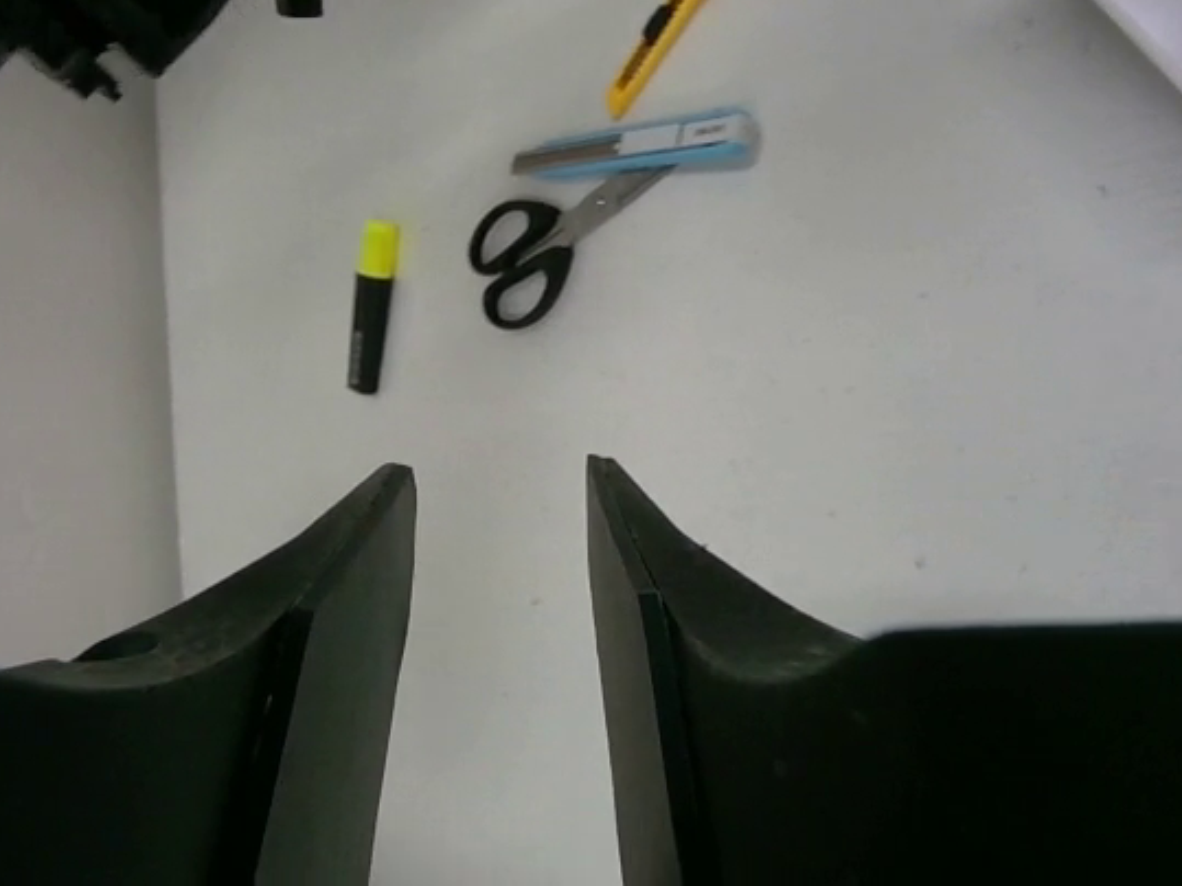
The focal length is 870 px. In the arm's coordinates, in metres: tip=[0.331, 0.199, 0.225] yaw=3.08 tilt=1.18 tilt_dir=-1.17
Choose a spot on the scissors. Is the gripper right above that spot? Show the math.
Scissors: at (531, 257)
Going straight down, the gripper lands at: (970, 460)
Offset right in the image ≈ -0.193 m
Offset up in the image ≈ 0.099 m
Image right, in the arm's axes = (cos(yaw), sin(yaw)) = (cos(3.08), sin(3.08)) = (-0.998, 0.062)
Image up, in the arm's axes = (-sin(yaw), cos(yaw)) = (-0.062, -0.998)
Move = offset right × image right + offset up × image up = -0.193 × (-0.998, 0.062) + 0.099 × (-0.062, -0.998) = (0.186, -0.111) m
New position = tip + move = (0.331, 0.199) + (0.186, -0.111) = (0.517, 0.088) m
Distance to move = √(0.186² + (-0.111)²) = 0.217 m
Lined up (within 0.02 m)? 0.217 ≥ 0.02, so no
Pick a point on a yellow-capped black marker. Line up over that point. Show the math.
Yellow-capped black marker: at (369, 303)
Going straight down, the gripper lands at: (970, 460)
Offset right in the image ≈ -0.326 m
Offset up in the image ≈ 0.094 m
Image right, in the arm's axes = (cos(yaw), sin(yaw)) = (cos(3.08), sin(3.08)) = (-0.998, 0.062)
Image up, in the arm's axes = (-sin(yaw), cos(yaw)) = (-0.062, -0.998)
Move = offset right × image right + offset up × image up = -0.326 × (-0.998, 0.062) + 0.094 × (-0.062, -0.998) = (0.320, -0.114) m
New position = tip + move = (0.331, 0.199) + (0.320, -0.114) = (0.651, 0.085) m
Distance to move = √(0.320² + (-0.114)²) = 0.340 m
Lined up before moving (within 0.02 m)? 0.340 ≥ 0.02, so no
